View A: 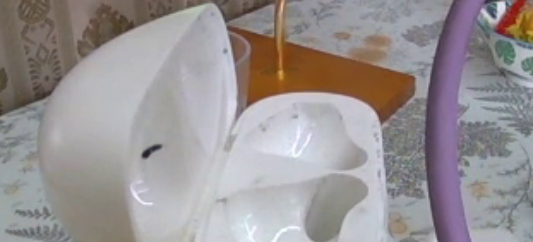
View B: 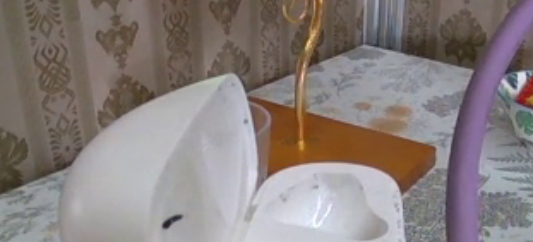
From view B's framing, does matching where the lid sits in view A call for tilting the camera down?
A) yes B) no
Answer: A
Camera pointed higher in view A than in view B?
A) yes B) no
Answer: B
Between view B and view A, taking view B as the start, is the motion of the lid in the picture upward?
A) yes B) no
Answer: A
